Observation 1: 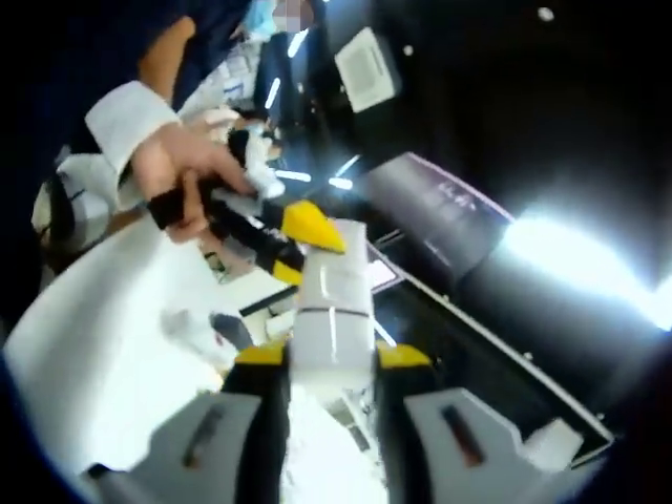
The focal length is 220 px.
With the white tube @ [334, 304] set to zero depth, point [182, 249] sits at 13.4 cm.
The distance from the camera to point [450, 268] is 57.6 cm.
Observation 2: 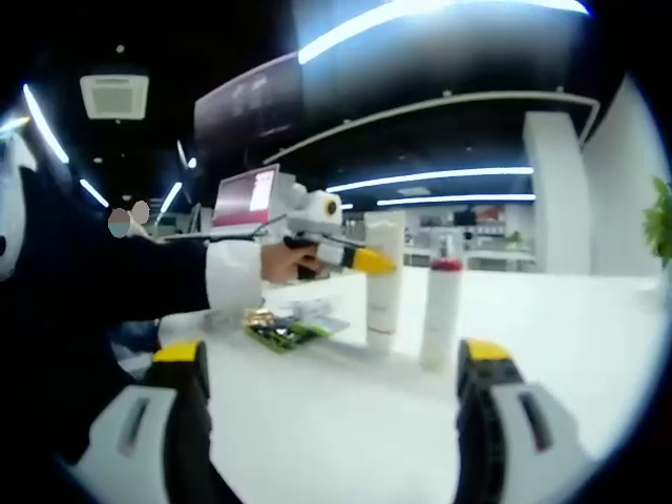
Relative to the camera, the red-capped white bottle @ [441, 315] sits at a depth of 21.4 cm.
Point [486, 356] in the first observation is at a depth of 231.6 cm.
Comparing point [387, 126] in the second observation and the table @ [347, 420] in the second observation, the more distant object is point [387, 126] in the second observation.
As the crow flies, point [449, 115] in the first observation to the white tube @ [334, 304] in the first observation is 231.7 cm.
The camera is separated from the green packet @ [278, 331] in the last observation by 34.1 cm.
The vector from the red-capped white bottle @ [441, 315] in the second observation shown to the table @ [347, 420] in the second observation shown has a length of 14.6 cm.
